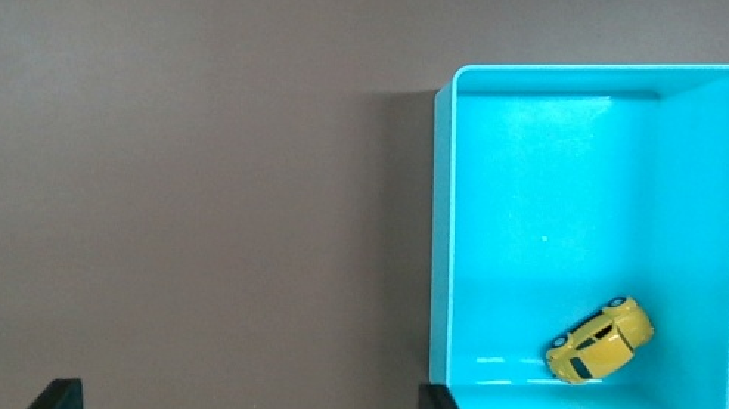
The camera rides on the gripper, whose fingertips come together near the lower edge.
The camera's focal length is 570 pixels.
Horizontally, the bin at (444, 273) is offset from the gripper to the right.
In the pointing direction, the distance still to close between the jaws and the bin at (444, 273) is 33 centimeters.
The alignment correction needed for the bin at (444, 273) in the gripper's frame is 15 centimeters to the right and 5 centimeters down.
